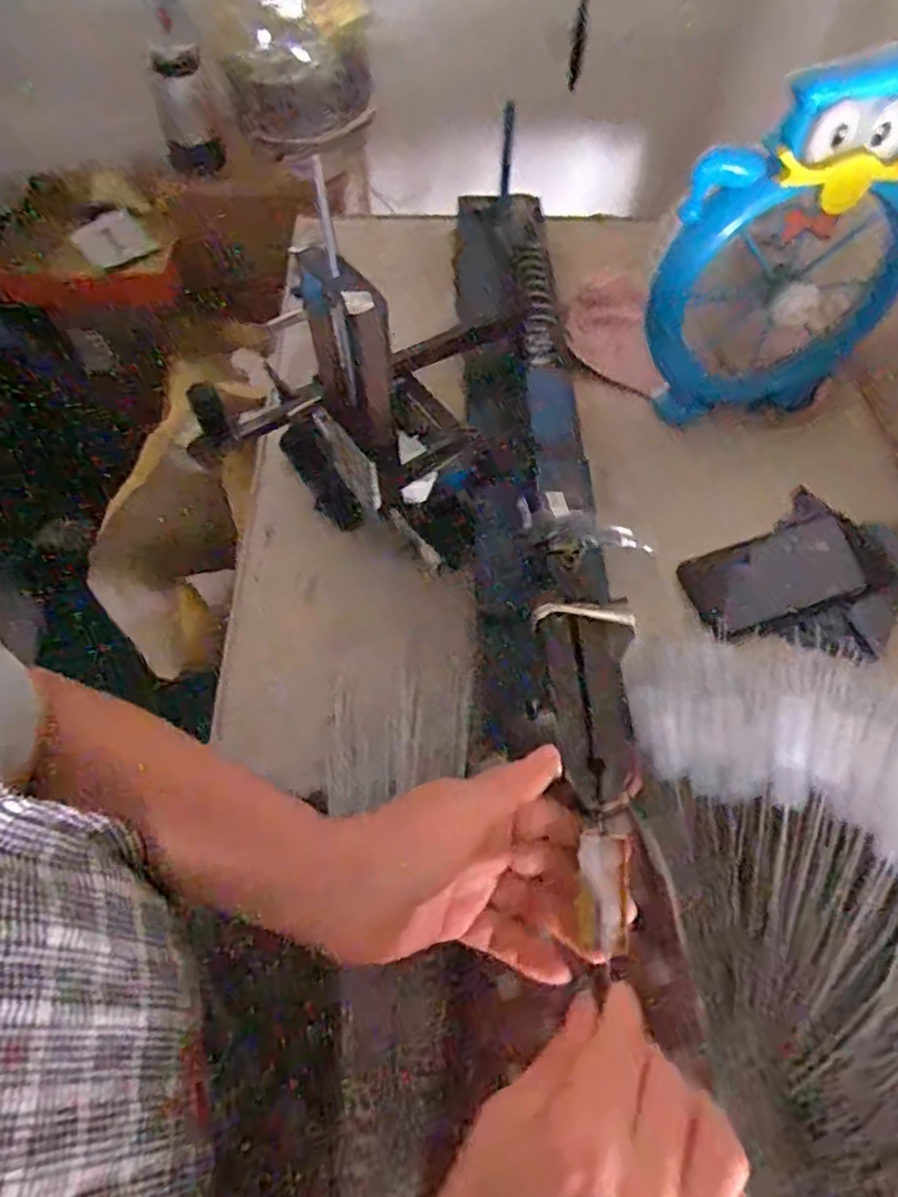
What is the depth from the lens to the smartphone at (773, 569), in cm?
58.6
